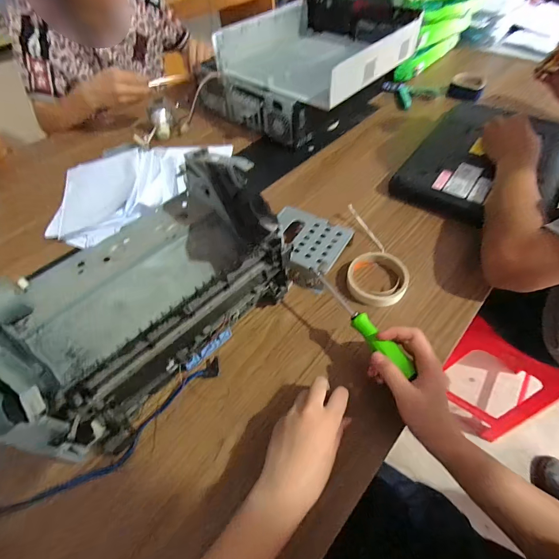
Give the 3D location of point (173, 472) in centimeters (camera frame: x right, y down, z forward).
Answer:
(-11.5, 21.1, 34.3)

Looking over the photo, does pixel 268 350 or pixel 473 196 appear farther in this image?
pixel 473 196

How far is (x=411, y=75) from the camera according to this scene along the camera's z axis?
2.864 feet

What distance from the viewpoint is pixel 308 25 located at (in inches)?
33.63

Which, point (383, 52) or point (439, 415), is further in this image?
point (383, 52)

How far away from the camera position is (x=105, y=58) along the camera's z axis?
2.869 ft

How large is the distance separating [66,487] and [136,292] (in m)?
0.218

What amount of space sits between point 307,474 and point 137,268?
320 millimetres

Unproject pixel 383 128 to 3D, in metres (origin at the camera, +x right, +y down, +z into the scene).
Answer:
(0.256, -0.368, 0.744)

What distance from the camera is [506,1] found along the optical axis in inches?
46.71

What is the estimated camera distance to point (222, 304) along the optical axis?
1.147 ft

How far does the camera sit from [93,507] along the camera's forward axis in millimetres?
323

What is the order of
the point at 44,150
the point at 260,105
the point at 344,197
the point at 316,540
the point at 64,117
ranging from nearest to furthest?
the point at 316,540, the point at 344,197, the point at 260,105, the point at 44,150, the point at 64,117

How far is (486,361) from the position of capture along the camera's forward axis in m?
1.169

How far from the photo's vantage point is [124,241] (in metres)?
0.438

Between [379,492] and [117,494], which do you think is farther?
[379,492]

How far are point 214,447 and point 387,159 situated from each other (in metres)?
0.621

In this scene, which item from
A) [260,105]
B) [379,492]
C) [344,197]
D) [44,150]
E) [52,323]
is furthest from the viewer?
[44,150]

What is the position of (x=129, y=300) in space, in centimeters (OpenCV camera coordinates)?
(-19.1, 2.6, 39.8)

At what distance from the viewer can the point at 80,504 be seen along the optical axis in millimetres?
324

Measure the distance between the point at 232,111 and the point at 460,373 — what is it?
45.50 inches

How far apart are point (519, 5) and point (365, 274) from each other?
4.900 feet

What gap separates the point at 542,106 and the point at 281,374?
943 millimetres
